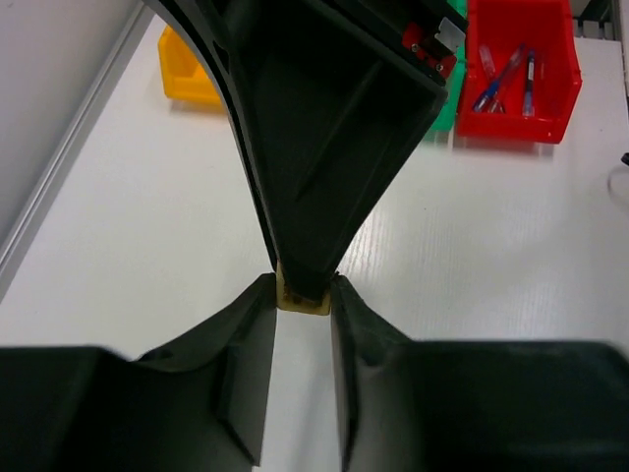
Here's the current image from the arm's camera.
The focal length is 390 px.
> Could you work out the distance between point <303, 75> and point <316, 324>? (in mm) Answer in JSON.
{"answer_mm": 326}
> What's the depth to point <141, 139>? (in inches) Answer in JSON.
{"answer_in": 20.4}
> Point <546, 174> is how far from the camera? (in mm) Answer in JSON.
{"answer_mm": 464}
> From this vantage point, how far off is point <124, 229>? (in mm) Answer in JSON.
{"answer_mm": 467}
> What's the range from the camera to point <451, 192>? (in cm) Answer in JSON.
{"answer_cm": 46.1}
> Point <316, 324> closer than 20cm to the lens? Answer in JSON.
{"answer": false}
